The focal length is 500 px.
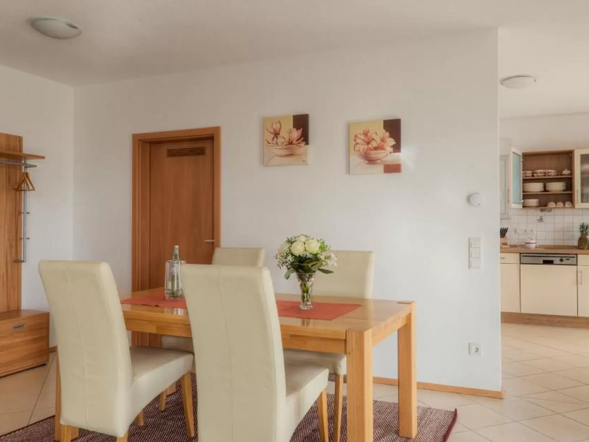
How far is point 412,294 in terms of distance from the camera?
372cm

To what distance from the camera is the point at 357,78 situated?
12.7ft

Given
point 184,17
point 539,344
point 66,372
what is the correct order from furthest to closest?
point 539,344 → point 184,17 → point 66,372

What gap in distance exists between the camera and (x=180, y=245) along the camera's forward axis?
4.69m

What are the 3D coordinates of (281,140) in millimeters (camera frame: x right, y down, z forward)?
(-103, -666, 4128)

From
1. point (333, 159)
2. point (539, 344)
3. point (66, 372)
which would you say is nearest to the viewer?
point (66, 372)

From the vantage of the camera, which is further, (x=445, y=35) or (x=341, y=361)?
(x=445, y=35)

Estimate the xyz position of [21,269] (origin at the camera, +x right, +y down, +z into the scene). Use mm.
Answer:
(-2428, 427, 4546)

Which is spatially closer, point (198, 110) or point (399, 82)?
point (399, 82)

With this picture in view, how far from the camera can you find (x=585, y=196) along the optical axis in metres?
5.92

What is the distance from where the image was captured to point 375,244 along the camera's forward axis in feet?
12.6

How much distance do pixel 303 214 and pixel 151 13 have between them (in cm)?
183

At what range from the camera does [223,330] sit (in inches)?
79.0

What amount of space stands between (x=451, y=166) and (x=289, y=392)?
2.19 meters

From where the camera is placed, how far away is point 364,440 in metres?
2.01

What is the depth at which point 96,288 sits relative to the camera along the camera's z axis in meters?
2.20

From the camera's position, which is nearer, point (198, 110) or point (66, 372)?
point (66, 372)

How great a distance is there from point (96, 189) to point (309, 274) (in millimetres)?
3219

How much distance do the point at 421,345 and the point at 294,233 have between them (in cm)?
132

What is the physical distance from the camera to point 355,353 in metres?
2.02

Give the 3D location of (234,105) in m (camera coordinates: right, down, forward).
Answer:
(-0.51, -1.00, 4.34)

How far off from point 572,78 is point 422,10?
2.29m

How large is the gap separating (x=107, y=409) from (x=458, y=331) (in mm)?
2409
